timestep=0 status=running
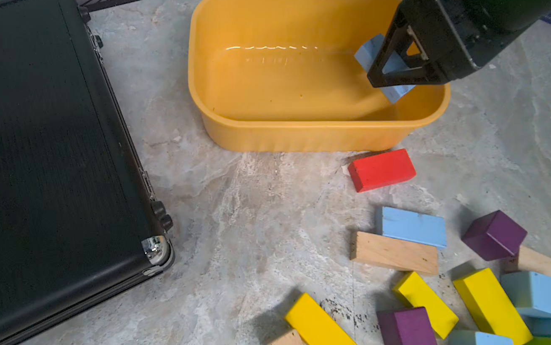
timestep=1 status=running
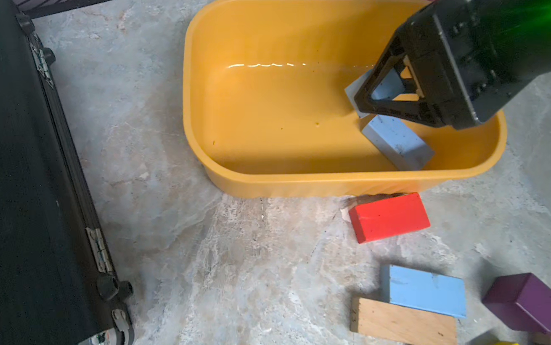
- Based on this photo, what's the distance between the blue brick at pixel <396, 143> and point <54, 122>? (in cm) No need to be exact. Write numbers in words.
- twenty-nine centimetres
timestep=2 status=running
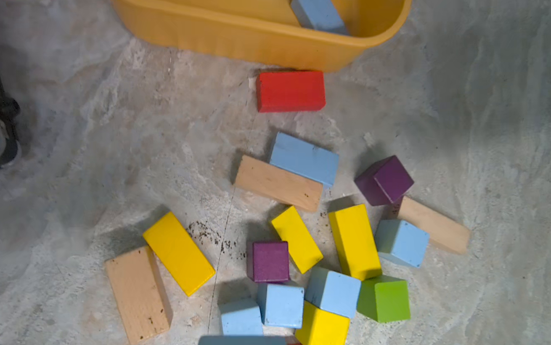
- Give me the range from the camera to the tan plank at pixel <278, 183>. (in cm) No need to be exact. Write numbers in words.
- twenty-four centimetres
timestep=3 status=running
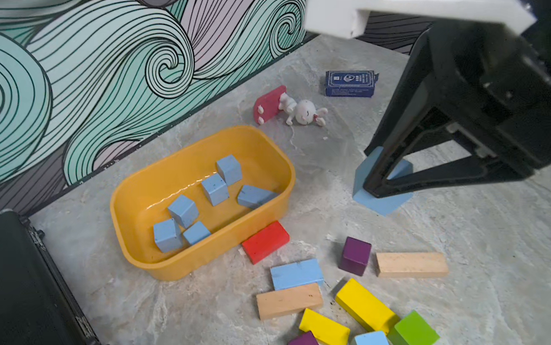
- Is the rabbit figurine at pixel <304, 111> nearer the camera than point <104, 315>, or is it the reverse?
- point <104, 315>
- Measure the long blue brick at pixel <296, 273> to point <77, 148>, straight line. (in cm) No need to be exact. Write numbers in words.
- forty-five centimetres
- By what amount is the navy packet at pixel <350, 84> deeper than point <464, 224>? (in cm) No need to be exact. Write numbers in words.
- nineteen centimetres
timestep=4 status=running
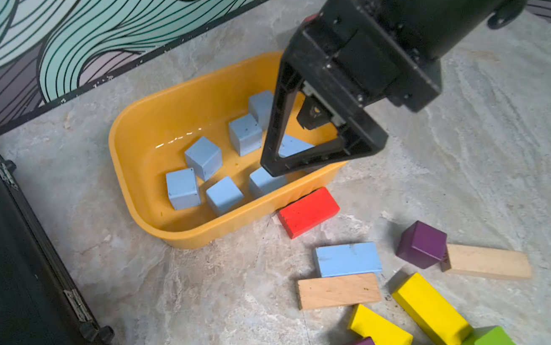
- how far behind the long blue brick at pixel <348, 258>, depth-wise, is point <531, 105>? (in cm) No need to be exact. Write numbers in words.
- fifteen centimetres
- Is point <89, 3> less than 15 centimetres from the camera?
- no
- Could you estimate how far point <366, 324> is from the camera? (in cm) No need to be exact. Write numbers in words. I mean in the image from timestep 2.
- twenty-six centimetres
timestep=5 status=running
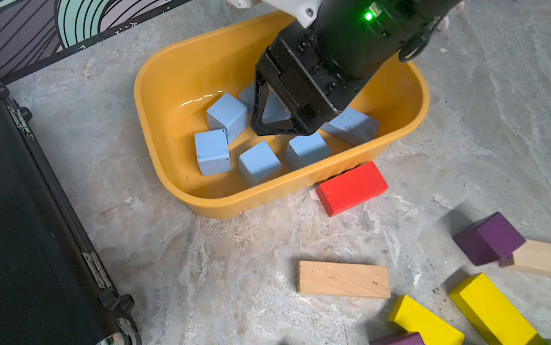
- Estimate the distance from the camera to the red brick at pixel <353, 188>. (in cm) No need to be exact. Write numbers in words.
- twenty-eight centimetres
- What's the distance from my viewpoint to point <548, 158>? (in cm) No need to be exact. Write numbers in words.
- thirty-three centimetres
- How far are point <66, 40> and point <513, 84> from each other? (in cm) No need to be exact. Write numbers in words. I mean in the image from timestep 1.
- thirty-eight centimetres
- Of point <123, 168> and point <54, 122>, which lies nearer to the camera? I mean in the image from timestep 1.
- point <54, 122>
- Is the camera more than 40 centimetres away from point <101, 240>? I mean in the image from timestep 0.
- no
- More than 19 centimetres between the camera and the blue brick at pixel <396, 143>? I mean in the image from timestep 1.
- yes
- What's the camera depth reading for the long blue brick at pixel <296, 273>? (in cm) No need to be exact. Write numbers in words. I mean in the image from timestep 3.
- thirty-five centimetres
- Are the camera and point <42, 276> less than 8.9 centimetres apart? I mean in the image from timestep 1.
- no
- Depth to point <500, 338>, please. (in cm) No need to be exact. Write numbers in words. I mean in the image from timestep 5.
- twenty-four centimetres
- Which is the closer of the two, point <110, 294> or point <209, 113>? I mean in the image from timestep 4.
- point <110, 294>
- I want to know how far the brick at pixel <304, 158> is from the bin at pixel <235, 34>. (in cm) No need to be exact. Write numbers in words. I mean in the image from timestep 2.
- eleven centimetres
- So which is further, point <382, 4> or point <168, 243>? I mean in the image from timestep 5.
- point <168, 243>
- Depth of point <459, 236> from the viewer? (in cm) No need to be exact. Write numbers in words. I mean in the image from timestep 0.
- thirty-one centimetres
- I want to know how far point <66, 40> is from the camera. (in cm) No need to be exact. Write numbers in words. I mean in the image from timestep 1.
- twenty-nine centimetres
